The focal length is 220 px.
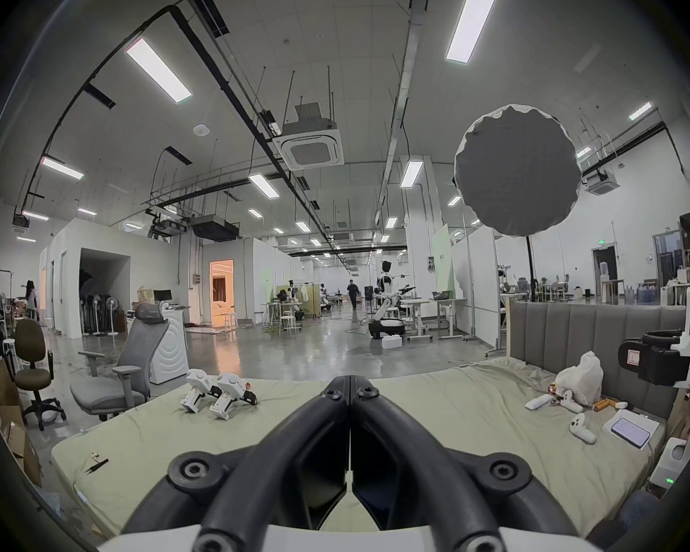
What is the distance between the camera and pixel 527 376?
29.88 inches

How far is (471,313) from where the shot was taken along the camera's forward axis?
3444mm

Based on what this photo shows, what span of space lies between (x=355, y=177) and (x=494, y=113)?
23.076 ft

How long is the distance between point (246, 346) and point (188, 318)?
13.161ft

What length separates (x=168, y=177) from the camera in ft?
18.909

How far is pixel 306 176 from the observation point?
287.35 inches

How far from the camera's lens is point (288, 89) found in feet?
11.860

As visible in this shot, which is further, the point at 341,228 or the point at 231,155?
the point at 341,228

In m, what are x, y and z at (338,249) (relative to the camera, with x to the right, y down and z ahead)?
(-0.220, -0.936, 7.978)

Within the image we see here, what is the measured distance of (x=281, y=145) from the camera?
3.057 metres

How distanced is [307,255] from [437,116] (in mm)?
6030

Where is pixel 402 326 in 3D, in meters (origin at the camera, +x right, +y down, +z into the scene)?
(1.098, 0.965, 4.114)

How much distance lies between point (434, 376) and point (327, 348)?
9.792 ft

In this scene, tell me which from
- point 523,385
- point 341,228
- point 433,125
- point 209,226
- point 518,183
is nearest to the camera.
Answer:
point 523,385

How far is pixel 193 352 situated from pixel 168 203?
14.439ft

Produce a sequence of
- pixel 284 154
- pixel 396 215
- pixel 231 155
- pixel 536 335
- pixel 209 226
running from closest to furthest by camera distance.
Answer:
pixel 536 335, pixel 284 154, pixel 231 155, pixel 209 226, pixel 396 215

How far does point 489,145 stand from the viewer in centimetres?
93.9

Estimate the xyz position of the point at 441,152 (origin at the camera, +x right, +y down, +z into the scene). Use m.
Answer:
(3.004, -3.915, 5.920)

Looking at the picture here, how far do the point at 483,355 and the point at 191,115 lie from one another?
7530 mm

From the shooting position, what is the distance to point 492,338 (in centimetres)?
258.2

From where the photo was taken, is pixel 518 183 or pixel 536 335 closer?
pixel 536 335

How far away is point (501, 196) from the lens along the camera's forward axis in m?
1.082

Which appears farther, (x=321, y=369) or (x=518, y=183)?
(x=321, y=369)
